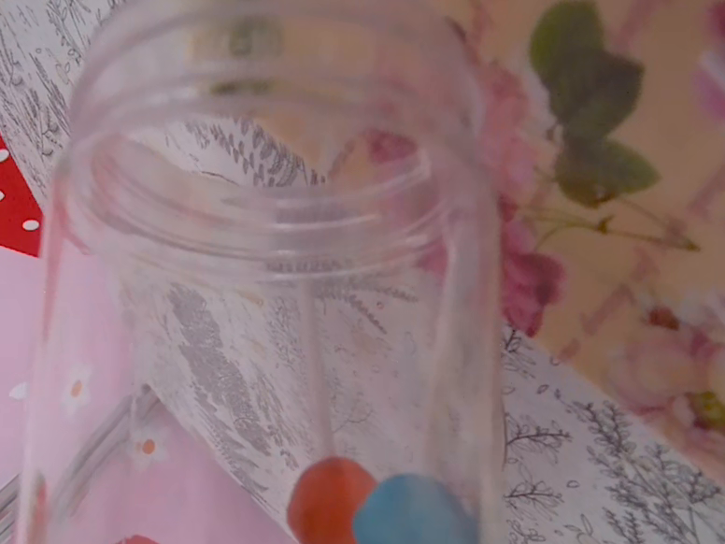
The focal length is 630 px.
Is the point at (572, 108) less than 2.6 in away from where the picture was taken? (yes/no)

no

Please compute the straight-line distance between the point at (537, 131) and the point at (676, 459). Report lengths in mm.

87 mm

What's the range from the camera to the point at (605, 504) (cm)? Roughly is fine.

19 cm

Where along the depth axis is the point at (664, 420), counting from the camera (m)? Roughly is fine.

0.15 m

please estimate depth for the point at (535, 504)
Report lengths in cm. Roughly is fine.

22 cm

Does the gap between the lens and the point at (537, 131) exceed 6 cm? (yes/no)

yes

